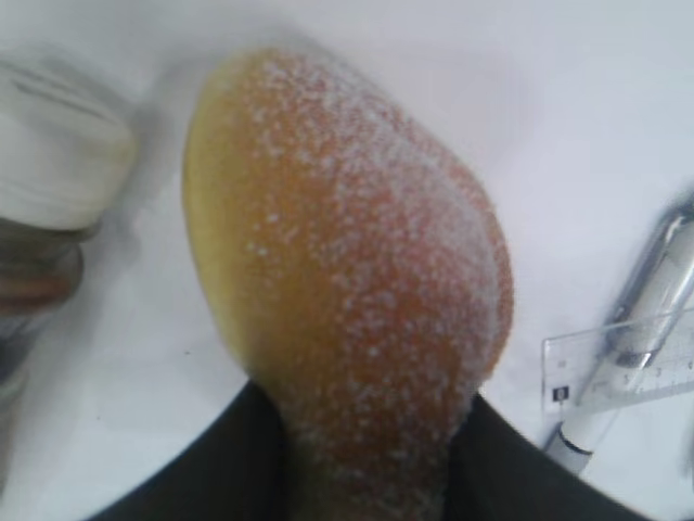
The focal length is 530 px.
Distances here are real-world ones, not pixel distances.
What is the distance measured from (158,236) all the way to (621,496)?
0.608 ft

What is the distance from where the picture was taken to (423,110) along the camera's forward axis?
0.129m

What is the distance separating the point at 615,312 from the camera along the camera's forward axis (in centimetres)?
16.1

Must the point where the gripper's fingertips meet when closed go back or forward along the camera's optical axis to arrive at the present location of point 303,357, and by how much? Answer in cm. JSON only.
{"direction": "back", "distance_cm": 4.0}

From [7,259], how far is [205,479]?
0.162 ft

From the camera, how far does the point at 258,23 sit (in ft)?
0.380

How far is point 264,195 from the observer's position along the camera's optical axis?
0.083 meters

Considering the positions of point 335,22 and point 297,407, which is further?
point 335,22

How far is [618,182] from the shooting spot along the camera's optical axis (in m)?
0.145

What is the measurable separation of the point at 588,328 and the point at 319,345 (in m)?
0.113

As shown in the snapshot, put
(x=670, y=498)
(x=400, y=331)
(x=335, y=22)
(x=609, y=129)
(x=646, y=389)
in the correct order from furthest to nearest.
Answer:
1. (x=670, y=498)
2. (x=646, y=389)
3. (x=609, y=129)
4. (x=335, y=22)
5. (x=400, y=331)

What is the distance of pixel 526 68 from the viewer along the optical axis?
0.129 meters

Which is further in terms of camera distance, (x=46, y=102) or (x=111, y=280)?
(x=111, y=280)

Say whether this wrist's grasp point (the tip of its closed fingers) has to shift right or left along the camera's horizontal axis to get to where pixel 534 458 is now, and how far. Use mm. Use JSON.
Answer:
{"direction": "right", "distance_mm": 24}

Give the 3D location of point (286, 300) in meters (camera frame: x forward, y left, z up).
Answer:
(0.080, 0.009, -0.009)

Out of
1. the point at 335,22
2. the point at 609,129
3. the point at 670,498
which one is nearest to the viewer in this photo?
the point at 335,22

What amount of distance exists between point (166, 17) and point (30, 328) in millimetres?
67

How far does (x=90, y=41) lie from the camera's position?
11.2 cm

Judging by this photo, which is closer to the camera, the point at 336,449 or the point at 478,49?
the point at 336,449

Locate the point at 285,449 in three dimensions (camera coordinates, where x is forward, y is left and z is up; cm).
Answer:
(8.9, 1.0, -3.4)

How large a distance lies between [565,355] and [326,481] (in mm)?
105

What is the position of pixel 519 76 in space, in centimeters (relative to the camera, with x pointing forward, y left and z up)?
(13.0, -4.2, 4.0)

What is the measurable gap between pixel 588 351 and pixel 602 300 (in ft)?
0.053

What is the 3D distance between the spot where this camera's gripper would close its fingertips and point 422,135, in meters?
0.061

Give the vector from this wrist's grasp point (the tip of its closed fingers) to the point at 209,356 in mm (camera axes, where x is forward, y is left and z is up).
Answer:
(25, 40, 1)

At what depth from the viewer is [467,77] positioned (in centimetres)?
12.8

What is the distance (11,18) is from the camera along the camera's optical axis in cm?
10.8
